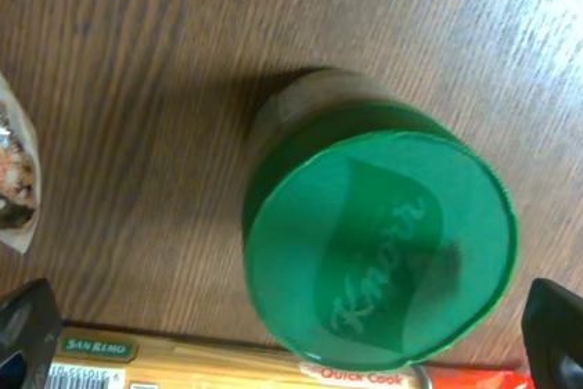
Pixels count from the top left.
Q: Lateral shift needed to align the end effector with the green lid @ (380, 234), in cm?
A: right 2.0 cm
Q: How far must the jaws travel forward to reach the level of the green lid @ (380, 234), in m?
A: around 0.015 m
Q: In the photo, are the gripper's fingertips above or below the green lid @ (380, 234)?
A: below
